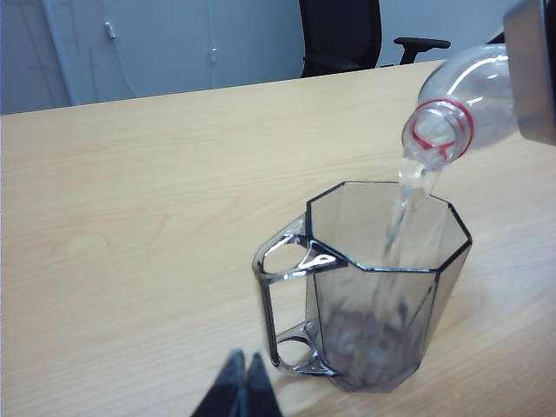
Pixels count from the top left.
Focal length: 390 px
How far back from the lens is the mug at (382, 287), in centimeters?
17.1 centimeters
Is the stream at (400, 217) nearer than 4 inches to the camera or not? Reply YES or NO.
NO
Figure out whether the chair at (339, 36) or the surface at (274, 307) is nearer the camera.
the surface at (274, 307)
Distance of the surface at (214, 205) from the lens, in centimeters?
39.4 centimeters
